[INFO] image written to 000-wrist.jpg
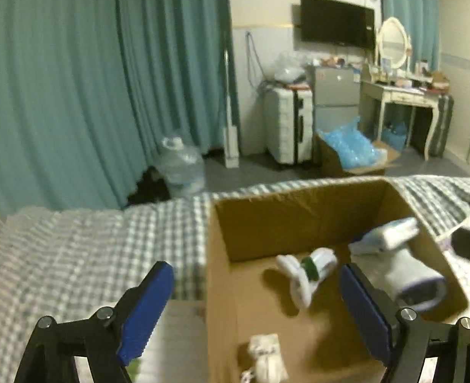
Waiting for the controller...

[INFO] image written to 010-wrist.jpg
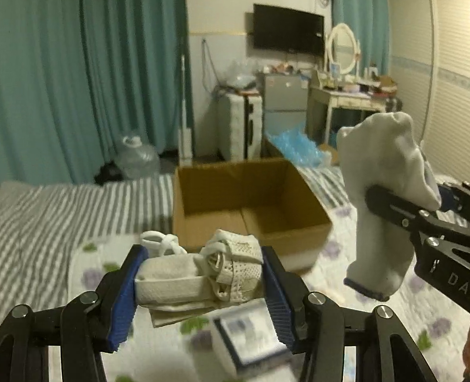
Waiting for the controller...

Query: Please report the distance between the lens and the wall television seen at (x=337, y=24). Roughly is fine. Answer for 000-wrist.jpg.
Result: That's 1465 mm.
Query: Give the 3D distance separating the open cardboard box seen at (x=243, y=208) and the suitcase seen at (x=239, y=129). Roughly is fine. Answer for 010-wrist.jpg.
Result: About 1441 mm.
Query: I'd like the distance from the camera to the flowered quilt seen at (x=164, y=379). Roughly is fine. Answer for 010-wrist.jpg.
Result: Approximately 219 mm.
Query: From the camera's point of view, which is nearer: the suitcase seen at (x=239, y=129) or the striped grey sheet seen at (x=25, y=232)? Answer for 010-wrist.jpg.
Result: the striped grey sheet
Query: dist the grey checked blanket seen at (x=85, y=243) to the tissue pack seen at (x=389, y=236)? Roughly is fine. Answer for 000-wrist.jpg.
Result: Approximately 465 mm.
